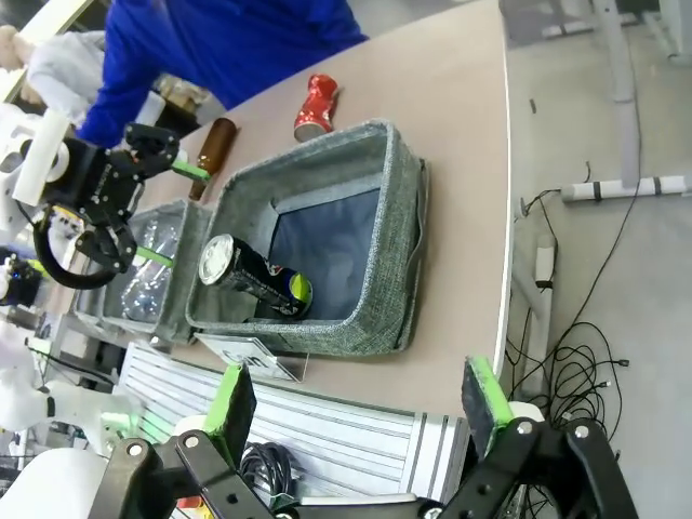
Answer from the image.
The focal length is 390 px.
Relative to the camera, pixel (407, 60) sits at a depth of 21in.
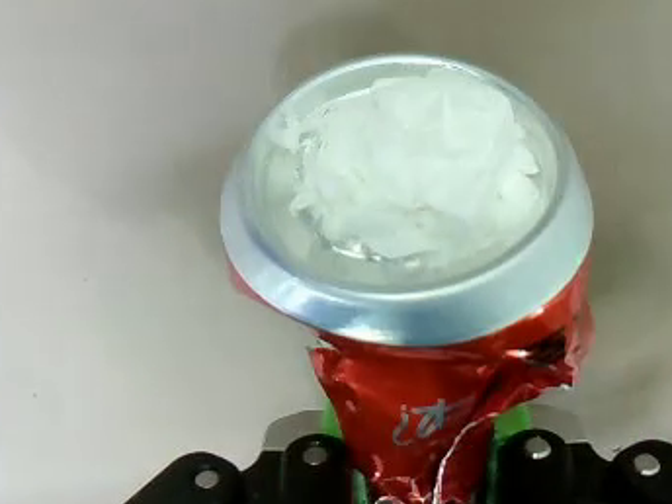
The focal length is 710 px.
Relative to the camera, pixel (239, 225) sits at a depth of 4in.
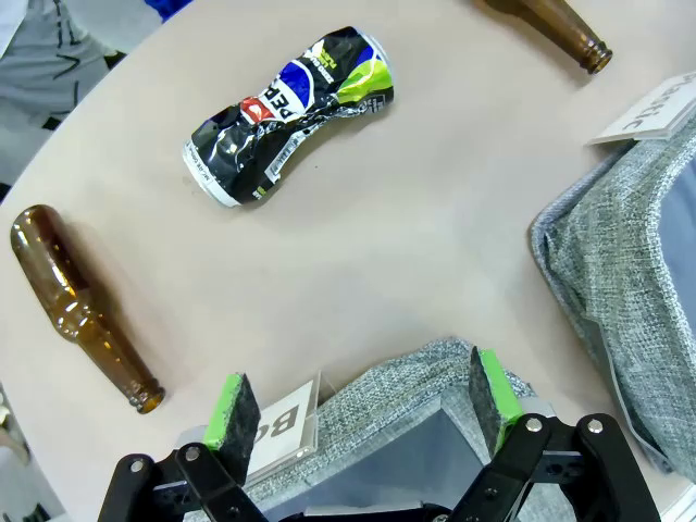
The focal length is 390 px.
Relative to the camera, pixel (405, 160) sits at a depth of 10in.
